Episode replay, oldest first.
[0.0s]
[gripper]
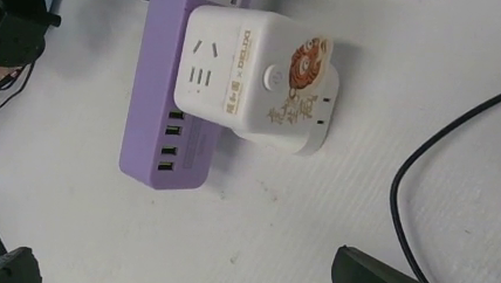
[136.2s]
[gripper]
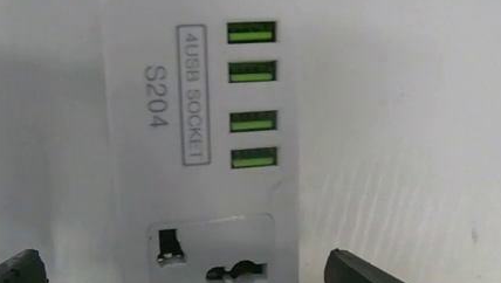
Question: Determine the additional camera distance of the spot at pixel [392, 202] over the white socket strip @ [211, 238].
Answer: 4.4 centimeters

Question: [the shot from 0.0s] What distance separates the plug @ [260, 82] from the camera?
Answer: 23.4 centimeters

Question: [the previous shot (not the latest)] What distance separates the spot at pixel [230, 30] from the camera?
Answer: 24.3 centimeters

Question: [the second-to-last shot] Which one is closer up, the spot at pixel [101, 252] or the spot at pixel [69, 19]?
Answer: the spot at pixel [101, 252]

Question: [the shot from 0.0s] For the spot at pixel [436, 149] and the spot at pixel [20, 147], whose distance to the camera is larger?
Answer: the spot at pixel [20, 147]

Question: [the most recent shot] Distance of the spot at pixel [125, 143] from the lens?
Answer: 12.0 centimeters

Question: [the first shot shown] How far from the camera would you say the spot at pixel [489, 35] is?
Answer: 25.9 centimeters

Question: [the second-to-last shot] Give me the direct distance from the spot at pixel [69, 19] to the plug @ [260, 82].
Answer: 36.0 centimeters

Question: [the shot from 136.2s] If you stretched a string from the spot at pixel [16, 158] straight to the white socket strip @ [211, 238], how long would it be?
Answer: 6.2 centimeters

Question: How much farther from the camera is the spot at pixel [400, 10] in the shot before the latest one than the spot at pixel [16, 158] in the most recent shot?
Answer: 15.1 centimeters

